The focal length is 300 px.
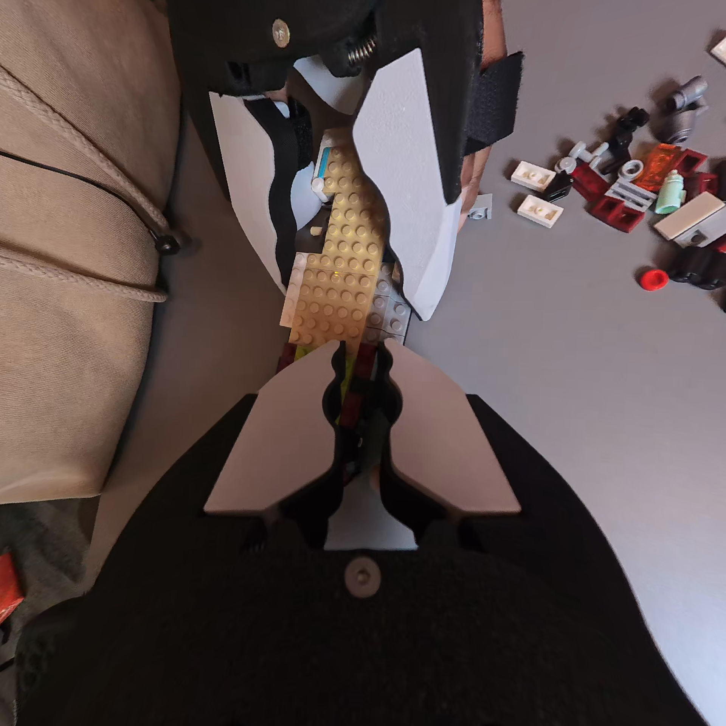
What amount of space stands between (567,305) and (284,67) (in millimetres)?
141

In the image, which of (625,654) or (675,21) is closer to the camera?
(625,654)

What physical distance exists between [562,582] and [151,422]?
0.25m

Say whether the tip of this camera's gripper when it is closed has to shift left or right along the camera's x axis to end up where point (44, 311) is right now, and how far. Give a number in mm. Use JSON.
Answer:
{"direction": "left", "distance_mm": 169}

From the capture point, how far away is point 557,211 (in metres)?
0.13

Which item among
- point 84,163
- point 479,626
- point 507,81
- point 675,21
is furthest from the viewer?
point 84,163

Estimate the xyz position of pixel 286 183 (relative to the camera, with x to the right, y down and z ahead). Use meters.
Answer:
(-0.034, -0.079, 0.133)

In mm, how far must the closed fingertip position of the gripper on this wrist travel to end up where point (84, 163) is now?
176

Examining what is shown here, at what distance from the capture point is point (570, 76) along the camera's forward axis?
0.14 metres

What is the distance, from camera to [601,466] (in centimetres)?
12.3

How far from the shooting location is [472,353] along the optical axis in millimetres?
144

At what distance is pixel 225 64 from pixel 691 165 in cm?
17.6

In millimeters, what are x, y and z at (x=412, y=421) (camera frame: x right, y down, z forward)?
(14, 16, 85)

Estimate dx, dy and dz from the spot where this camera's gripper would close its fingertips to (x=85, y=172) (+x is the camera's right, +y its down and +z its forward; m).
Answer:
(-0.147, -0.093, 0.017)

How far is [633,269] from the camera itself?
124 millimetres

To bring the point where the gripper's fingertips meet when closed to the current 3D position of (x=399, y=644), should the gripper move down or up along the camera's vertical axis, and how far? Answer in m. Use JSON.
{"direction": "down", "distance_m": 0.047}

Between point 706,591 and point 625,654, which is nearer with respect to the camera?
point 625,654

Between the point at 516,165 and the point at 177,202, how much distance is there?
230 millimetres

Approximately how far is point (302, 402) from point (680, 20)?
21.3 cm

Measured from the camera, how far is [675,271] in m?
0.12

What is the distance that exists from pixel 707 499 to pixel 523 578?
117 mm

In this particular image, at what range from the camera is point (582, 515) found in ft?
0.20

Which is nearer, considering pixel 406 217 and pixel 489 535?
pixel 489 535

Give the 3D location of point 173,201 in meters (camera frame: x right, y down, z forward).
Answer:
(-0.144, -0.122, 0.230)

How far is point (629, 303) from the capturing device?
0.405 feet

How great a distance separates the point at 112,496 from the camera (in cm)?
23.0

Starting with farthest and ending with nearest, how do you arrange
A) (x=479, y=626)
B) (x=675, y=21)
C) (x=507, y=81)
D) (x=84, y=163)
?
(x=84, y=163) → (x=675, y=21) → (x=507, y=81) → (x=479, y=626)
